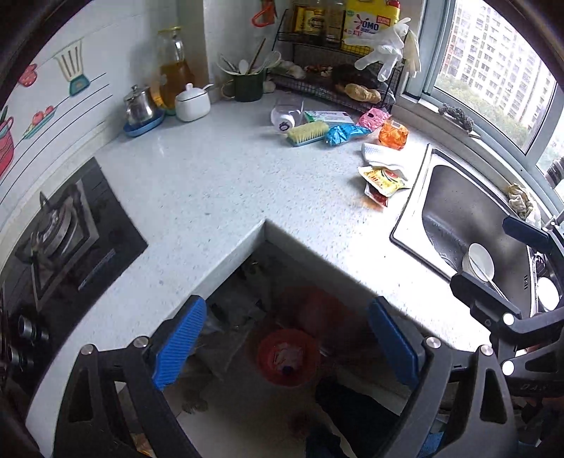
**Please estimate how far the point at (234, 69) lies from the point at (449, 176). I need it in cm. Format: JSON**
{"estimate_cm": 62.4}

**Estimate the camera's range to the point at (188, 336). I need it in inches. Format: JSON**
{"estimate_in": 3.4}

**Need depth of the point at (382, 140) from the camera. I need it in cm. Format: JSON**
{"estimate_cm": 39.7}

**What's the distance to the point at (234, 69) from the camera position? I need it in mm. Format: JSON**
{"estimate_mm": 450}

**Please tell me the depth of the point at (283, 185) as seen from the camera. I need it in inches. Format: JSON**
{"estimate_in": 12.7}

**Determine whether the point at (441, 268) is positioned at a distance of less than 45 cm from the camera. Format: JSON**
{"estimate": true}

